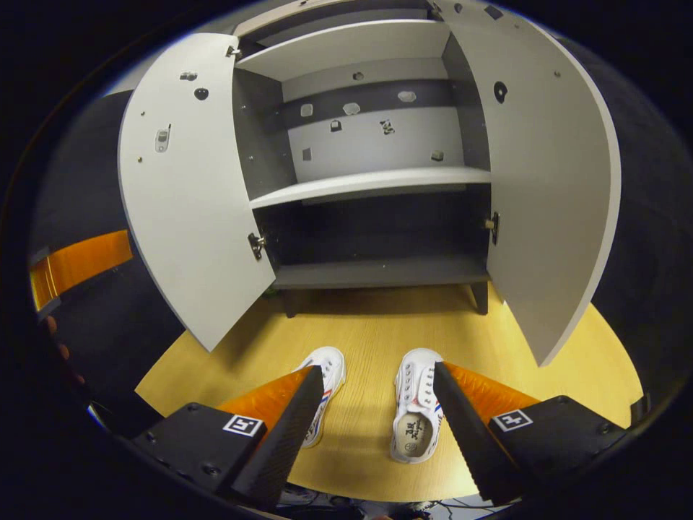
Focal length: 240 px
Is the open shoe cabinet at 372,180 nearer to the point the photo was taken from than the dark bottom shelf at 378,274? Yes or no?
yes
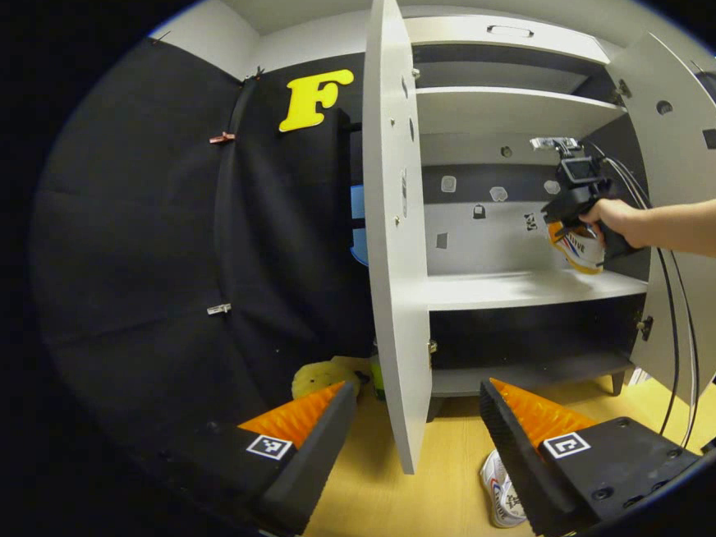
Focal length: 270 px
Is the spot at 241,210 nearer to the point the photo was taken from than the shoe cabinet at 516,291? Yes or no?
no
